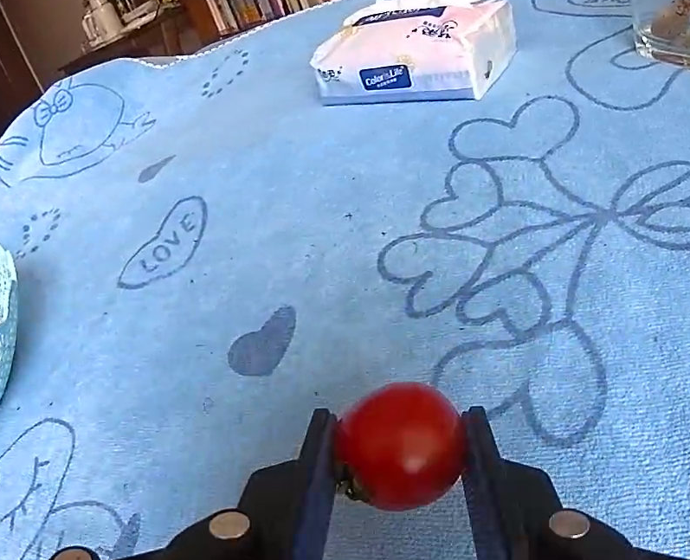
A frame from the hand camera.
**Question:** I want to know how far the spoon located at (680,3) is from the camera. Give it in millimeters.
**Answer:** 254 millimeters

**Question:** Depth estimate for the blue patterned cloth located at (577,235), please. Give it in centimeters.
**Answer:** 20.7 centimeters

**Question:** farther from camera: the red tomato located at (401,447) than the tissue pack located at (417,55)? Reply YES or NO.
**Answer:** NO

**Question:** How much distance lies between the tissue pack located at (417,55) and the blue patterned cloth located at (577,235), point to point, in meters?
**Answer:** 0.172 meters

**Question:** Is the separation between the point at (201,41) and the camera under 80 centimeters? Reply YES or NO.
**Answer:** NO

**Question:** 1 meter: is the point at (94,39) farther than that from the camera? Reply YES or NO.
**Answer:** YES

